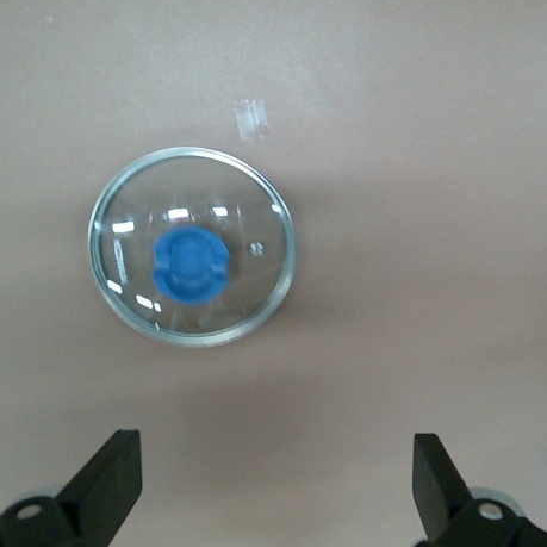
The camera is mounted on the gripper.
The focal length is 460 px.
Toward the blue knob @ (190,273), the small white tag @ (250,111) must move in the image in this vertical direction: down.
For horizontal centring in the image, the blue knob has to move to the right.
